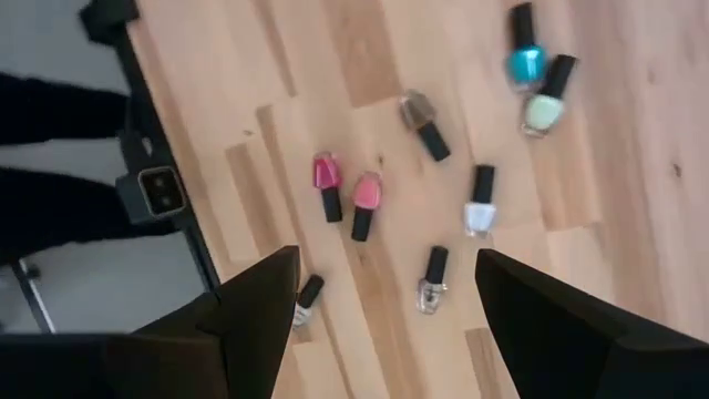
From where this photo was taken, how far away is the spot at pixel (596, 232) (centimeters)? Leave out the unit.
30.5
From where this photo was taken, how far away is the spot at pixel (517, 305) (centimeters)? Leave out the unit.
8.3
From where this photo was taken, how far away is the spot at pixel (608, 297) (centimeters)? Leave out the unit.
31.6
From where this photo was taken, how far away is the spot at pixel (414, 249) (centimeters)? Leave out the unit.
34.1
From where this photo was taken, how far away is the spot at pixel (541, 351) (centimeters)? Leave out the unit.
7.4
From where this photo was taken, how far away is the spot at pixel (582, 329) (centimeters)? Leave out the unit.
6.3
